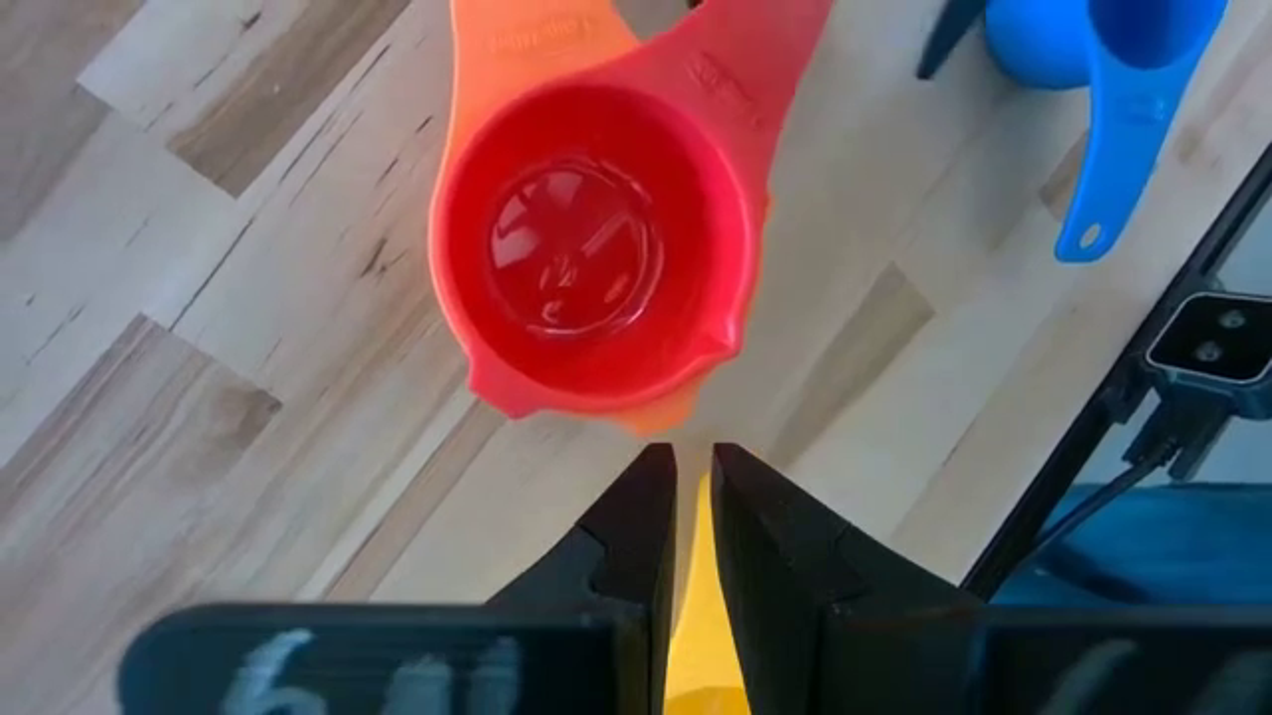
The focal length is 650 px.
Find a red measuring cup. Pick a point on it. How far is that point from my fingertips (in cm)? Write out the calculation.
Where the fingertips would meet: pixel (700, 475), depth ≈ 11.0 cm
Red measuring cup: pixel (603, 195), depth ≈ 19.1 cm
Ahead = object depth - fingertip depth = 19.1 - 11.0 = 8.1 cm
Right of the fingertips ≈ -2.1 cm
Down from the fingertips ≈ -6.9 cm
Distance = √(ahead² + right² + down²) = √(8.1² + (-2.1)² + (-6.9)²) = 10.8 cm
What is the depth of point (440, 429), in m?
0.21
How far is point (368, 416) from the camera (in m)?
0.20
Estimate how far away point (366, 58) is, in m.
0.18
